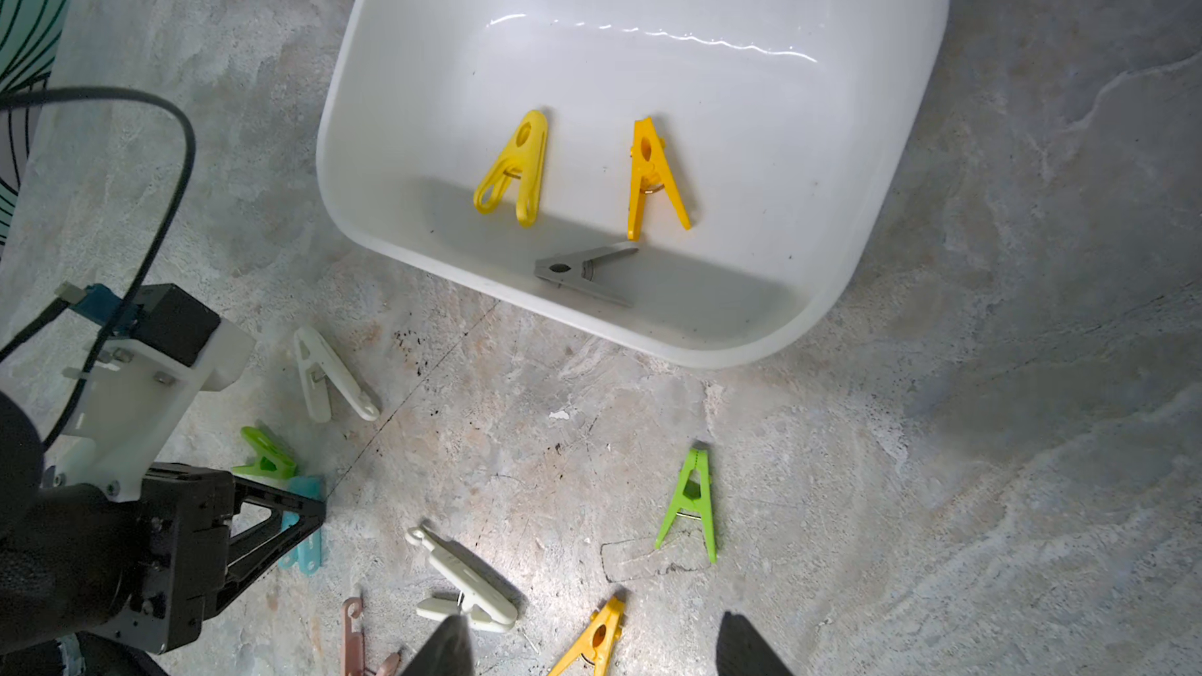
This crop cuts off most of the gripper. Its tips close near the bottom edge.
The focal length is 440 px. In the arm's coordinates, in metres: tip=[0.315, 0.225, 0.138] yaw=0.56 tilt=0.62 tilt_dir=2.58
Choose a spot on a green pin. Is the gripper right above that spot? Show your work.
Green pin: pixel (689, 504)
Where the gripper would land: (662, 526)
Gap right in the image ≈ 0.014 m
Gap up in the image ≈ 0.010 m
Image right, in the arm's axes = (cos(yaw), sin(yaw)) = (cos(0.56), sin(0.56)) = (0.847, 0.531)
Image up, in the arm's axes = (-sin(yaw), cos(yaw)) = (-0.531, 0.847)
Move = gap right · image right + gap up · image up = 0.014 · (0.847, 0.531) + 0.010 · (-0.531, 0.847) = (0.007, 0.016) m
Target = tip + move = (0.315, 0.225) + (0.007, 0.016) = (0.322, 0.241) m
Distance to move = √(0.007² + 0.016²) = 0.017 m
Lined up (within 0.02 m)? 0.017 < 0.02, so yes
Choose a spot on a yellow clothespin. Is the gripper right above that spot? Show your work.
Yellow clothespin: pixel (518, 164)
Where the gripper would land: (662, 526)
Gap right in the image ≈ -0.077 m
Gap up in the image ≈ 0.178 m
Image right, in the arm's axes = (cos(yaw), sin(yaw)) = (cos(0.56), sin(0.56)) = (0.847, 0.531)
Image up, in the arm's axes = (-sin(yaw), cos(yaw)) = (-0.531, 0.847)
Move = gap right · image right + gap up · image up = -0.077 · (0.847, 0.531) + 0.178 · (-0.531, 0.847) = (-0.160, 0.110) m
Target = tip + move = (0.315, 0.225) + (-0.160, 0.110) = (0.155, 0.335) m
Distance to move = √((-0.160)² + 0.110²) = 0.194 m
Lined up (within 0.02 m)? 0.194 ≥ 0.02, so no
